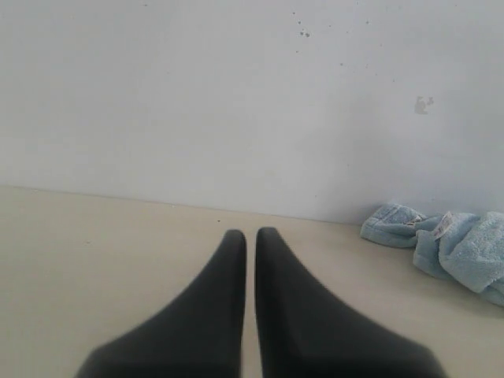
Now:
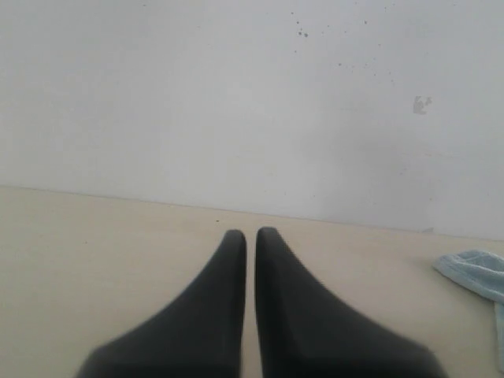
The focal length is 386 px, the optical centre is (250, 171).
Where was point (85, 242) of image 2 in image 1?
[85, 241]
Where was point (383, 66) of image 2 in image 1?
[384, 66]
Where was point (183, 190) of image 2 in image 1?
[183, 189]
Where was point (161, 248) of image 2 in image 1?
[161, 247]
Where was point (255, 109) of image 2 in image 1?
[256, 109]
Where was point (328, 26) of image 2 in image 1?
[330, 26]
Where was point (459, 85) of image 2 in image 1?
[461, 86]
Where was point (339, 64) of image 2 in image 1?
[341, 65]
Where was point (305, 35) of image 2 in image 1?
[307, 34]
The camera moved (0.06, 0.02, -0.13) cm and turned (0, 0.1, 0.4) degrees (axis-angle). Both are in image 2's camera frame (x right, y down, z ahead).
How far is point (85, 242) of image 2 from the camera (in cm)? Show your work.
Same point in image 1: (85, 241)
Lens distortion: small
Corrected for the turn = (85, 241) rotated by (0, -0.1, -0.4) degrees = (85, 242)
Parallax in x = 85 - 85 = 0 px, too small to triangulate
Depth ≈ 57.6 cm
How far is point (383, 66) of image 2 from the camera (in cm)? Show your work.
Same point in image 1: (384, 66)
Lens distortion: small
Corrected for the turn = (384, 66) rotated by (0, -0.1, -0.4) degrees = (383, 65)
Parallax in y = 65 - 66 = -1 px, too small to triangulate
Depth ≈ 64.8 cm
